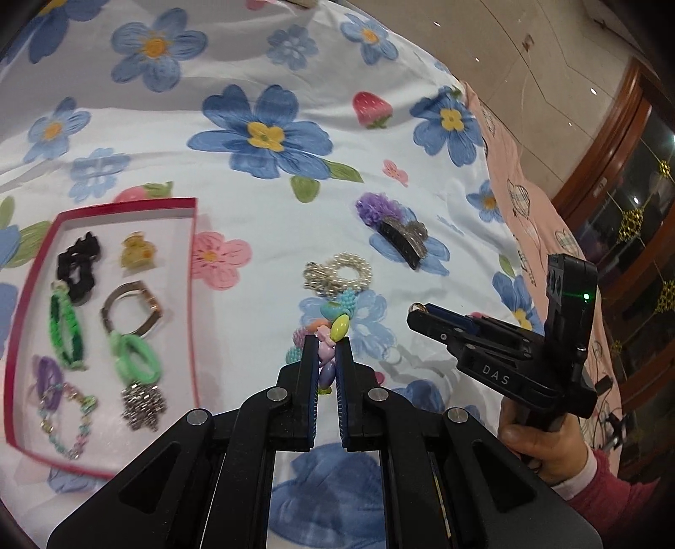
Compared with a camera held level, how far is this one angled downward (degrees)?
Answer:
46°
